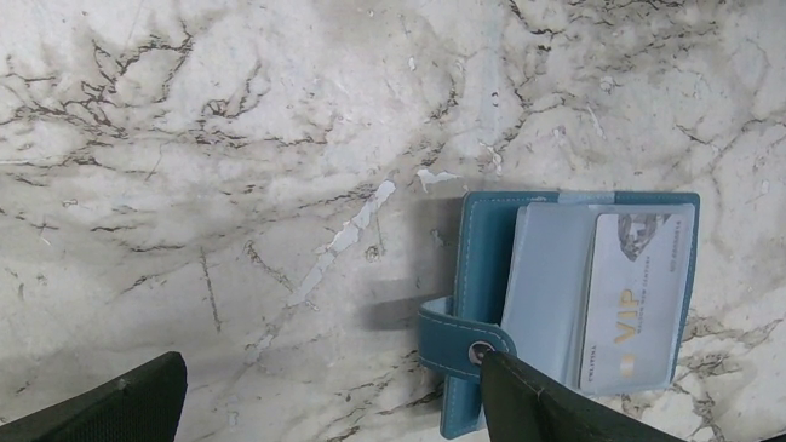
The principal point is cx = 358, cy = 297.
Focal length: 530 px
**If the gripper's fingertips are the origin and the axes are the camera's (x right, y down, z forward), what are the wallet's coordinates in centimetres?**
(5.7, -4.0, 6.1)

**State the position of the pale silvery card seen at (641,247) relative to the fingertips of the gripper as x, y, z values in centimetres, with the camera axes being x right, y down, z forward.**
(14.1, -4.2, 9.8)

